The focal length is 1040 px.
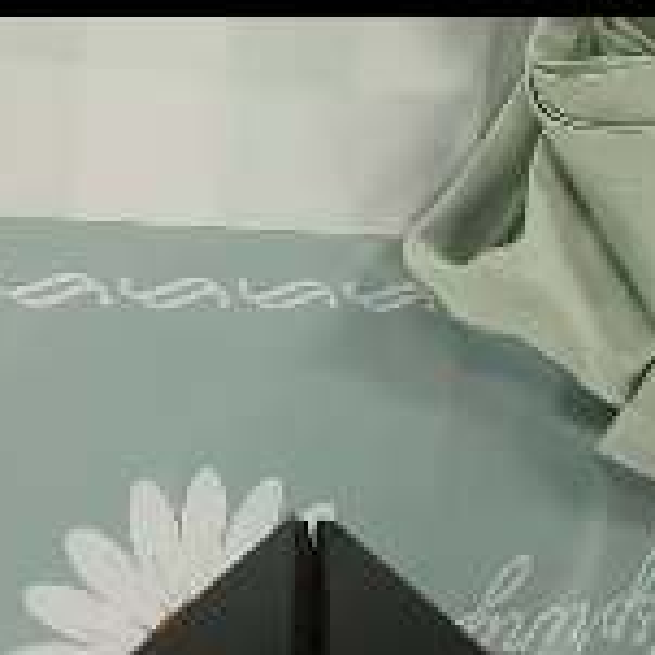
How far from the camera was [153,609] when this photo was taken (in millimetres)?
308

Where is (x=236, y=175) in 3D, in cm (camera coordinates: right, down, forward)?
(-2.6, -4.3, 29.7)

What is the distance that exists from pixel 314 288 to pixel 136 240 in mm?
56

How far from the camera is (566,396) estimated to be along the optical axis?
362mm

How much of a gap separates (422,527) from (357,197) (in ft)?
0.369

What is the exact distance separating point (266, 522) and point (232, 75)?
133 millimetres

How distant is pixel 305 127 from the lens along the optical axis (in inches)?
11.96

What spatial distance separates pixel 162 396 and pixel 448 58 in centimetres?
13.3

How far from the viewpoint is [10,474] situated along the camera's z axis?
28.4 centimetres

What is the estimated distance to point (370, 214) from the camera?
0.318 metres

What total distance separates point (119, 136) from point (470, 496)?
0.545ft

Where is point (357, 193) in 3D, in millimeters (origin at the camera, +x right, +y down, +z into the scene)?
(9, -40, 315)

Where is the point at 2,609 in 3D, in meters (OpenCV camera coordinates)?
(-0.091, 0.079, 0.288)

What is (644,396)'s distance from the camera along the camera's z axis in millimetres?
357

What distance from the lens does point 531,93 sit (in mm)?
313

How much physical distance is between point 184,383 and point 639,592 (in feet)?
0.672

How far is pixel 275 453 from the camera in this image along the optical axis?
1.042ft

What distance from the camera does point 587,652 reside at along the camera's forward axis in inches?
15.28
